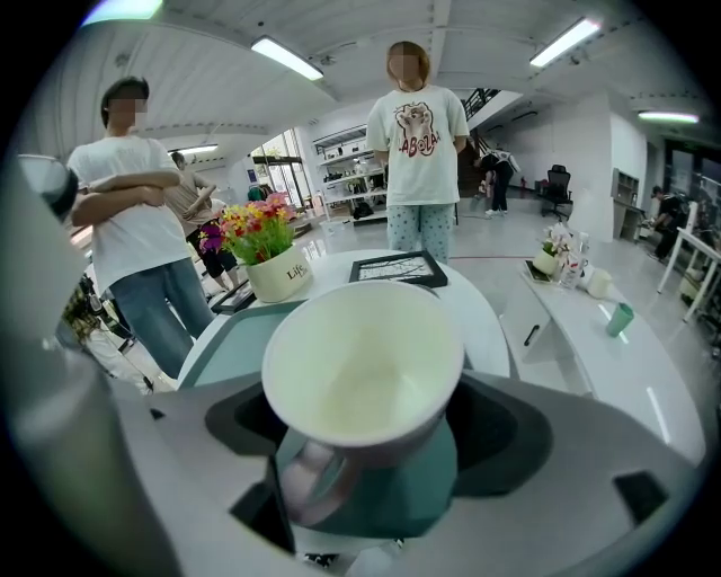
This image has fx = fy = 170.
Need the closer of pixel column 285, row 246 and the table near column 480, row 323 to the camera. The table near column 480, row 323.
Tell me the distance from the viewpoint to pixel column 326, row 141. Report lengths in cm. Looks like 269.8 cm.
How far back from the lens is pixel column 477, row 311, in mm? 178 mm, roughly.
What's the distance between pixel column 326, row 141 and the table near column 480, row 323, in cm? ~393.1 cm
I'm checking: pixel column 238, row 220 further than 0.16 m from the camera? yes
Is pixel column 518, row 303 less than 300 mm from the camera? no
